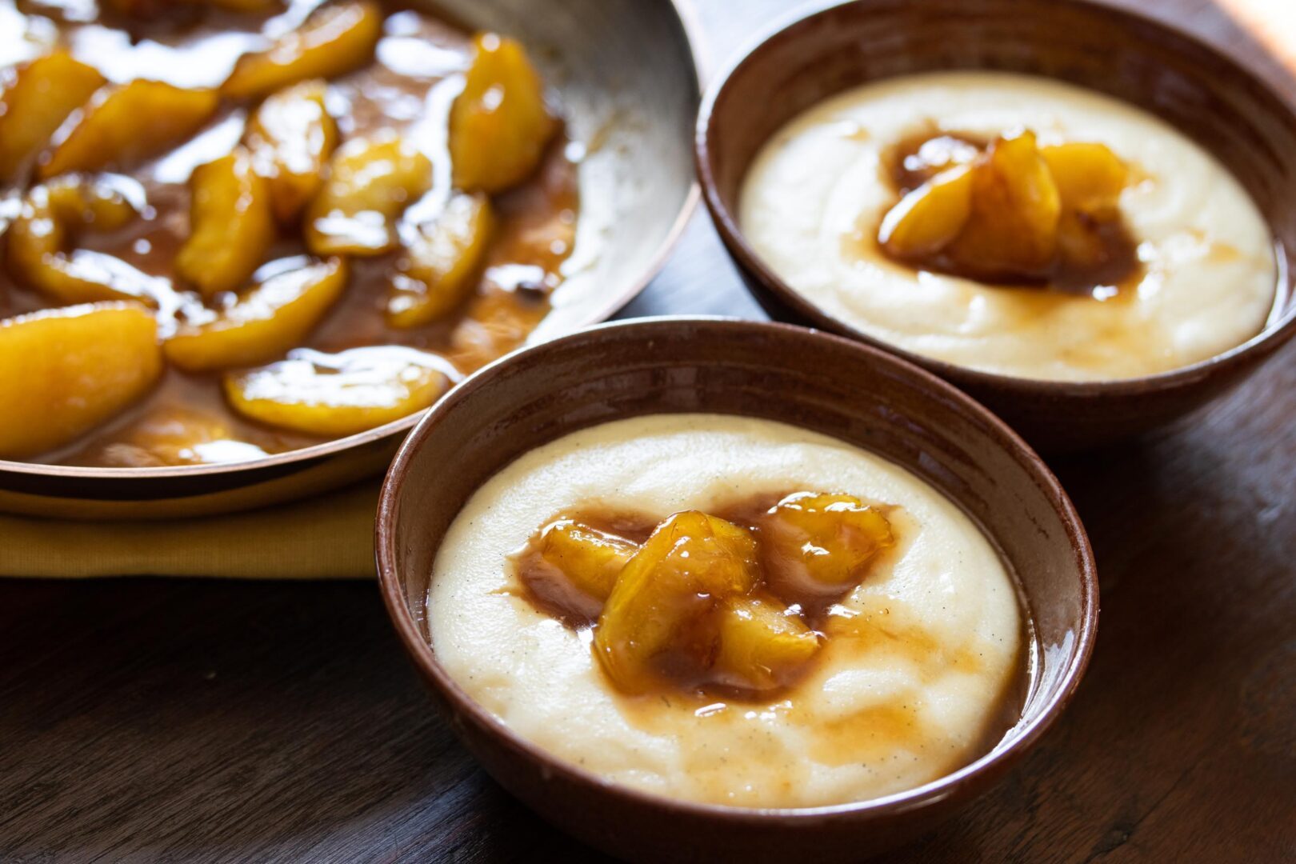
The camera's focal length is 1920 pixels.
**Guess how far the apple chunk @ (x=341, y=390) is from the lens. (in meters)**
0.465

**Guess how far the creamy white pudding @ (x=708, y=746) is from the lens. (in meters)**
0.358

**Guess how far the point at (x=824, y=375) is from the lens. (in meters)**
0.425

